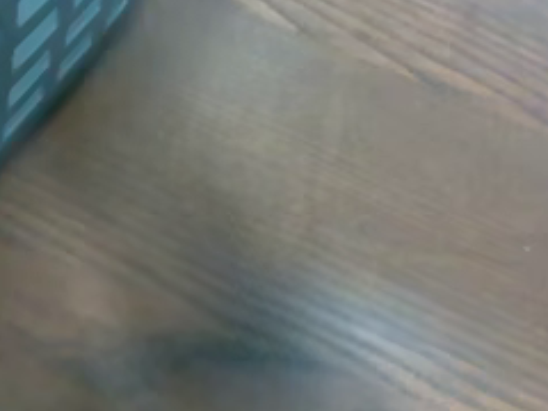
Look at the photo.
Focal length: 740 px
pixel x=487, y=364 camera distance	33.9 centimeters
camera range to pixel x=183, y=151	34.9 centimeters
which nearer pixel x=215, y=44 vs pixel x=542, y=30	pixel x=215, y=44
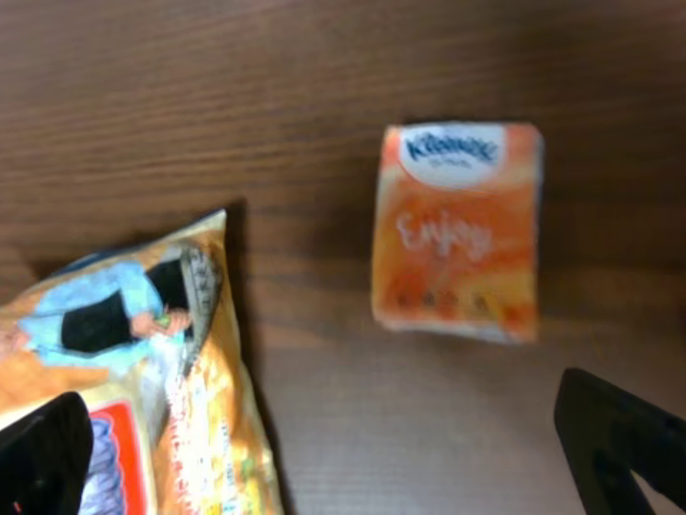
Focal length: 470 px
pixel x=269, y=285 camera distance	19.5 centimeters
camera range to pixel x=165, y=434	16.2 centimeters
which nearer pixel x=145, y=335 vs pixel x=358, y=427	pixel x=145, y=335
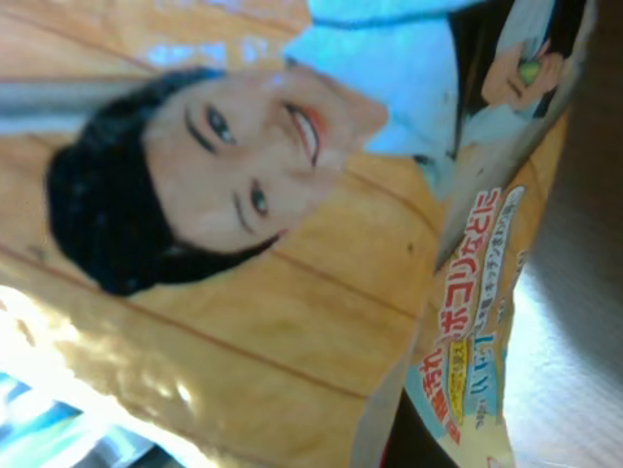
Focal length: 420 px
pixel x=610, y=154 camera distance	10.9 centimeters
camera range to pixel x=514, y=415	20.2 centimeters
which nearer pixel x=596, y=74 vs pixel x=528, y=447	pixel x=596, y=74
